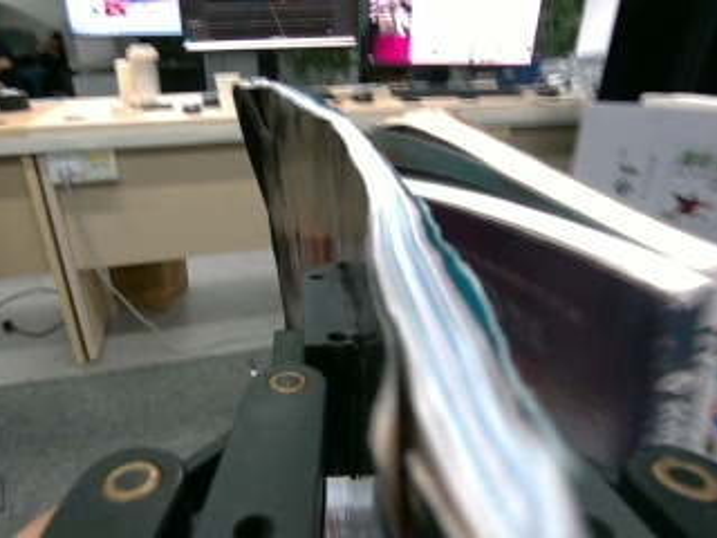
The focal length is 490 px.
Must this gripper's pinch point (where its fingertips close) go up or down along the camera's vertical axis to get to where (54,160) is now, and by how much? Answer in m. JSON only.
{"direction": "up", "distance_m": 0.289}

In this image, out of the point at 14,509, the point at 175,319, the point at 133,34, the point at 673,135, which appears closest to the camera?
the point at 673,135

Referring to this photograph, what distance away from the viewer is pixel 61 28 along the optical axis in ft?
11.578

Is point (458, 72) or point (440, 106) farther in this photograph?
point (458, 72)

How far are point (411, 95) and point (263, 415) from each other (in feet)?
5.596

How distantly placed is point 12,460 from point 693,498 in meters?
1.453

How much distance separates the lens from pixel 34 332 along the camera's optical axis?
1.586 meters

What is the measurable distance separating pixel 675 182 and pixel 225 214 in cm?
130.6

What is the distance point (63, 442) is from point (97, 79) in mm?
3183

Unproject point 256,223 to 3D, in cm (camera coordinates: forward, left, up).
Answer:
(146.3, 31.4, 14.0)

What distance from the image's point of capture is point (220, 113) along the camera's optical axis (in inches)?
52.96

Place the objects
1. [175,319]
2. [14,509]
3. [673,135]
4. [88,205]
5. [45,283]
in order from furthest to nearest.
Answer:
1. [45,283]
2. [175,319]
3. [88,205]
4. [14,509]
5. [673,135]

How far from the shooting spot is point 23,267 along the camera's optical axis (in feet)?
4.198

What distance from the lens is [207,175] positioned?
1.343 meters

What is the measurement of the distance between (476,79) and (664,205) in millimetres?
1805

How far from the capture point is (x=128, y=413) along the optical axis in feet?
4.216

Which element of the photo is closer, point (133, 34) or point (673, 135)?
point (673, 135)

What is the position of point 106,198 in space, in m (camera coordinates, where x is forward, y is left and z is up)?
(1.273, 0.693, 0.194)

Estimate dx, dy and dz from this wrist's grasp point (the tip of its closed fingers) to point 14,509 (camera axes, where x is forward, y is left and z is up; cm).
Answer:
(88.3, 75.8, -52.6)

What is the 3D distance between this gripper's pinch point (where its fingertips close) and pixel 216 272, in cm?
206.3

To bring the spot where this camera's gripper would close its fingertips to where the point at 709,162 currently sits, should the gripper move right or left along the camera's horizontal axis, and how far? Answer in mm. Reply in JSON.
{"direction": "right", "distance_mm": 149}

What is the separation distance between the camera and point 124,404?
1313 mm

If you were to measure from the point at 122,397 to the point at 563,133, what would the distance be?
1.572 meters

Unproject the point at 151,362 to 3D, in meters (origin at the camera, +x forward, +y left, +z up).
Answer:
(1.489, 0.661, -0.297)

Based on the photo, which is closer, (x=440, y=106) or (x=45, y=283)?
(x=440, y=106)

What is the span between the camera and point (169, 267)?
5.711ft

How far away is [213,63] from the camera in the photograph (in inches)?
65.42
